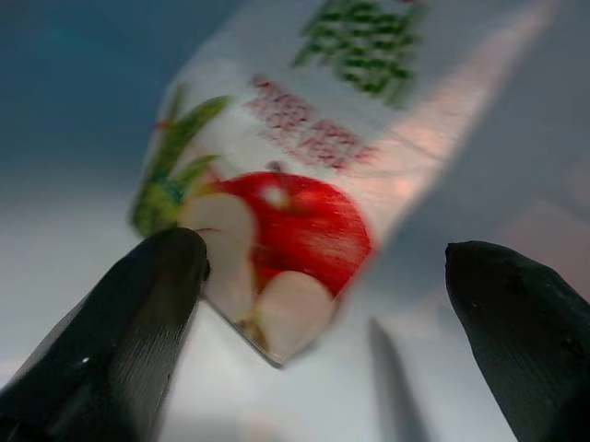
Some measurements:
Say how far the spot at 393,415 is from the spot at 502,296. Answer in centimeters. 5.5 centimeters
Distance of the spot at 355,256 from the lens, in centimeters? 9.9 centimeters
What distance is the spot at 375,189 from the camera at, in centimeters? 10.3 centimeters
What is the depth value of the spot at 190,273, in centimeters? 8.4 centimeters
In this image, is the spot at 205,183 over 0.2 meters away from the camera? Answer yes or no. no
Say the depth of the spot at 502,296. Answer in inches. 2.9 inches
